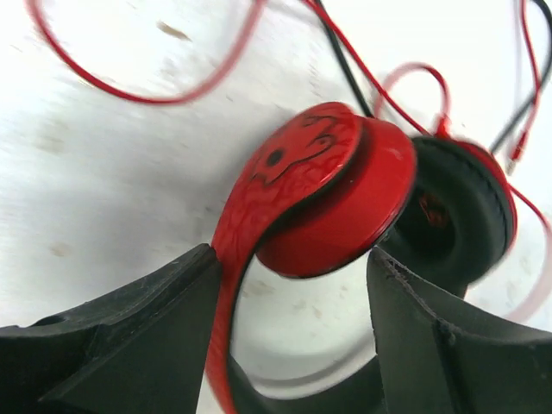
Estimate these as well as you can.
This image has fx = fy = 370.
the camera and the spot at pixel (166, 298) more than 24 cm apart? no
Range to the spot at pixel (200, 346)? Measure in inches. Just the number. 4.9
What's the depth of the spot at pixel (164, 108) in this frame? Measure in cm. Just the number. 17.7
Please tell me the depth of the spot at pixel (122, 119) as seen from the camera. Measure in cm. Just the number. 17.2
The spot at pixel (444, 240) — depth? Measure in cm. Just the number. 19.3
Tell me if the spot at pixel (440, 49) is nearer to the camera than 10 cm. no
